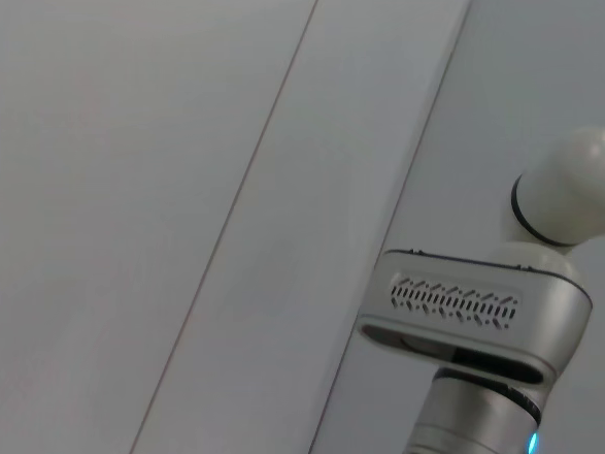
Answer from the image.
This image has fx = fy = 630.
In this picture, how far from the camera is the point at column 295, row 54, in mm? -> It's 654mm away.
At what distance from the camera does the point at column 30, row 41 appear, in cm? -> Somewhere near 41.4cm.
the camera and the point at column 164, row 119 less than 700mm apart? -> yes
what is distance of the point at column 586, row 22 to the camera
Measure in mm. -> Its depth is about 917mm.
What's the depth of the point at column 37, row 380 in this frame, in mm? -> The camera is 481mm from the point at column 37, row 380.
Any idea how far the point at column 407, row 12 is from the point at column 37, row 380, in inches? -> Approximately 25.0in.
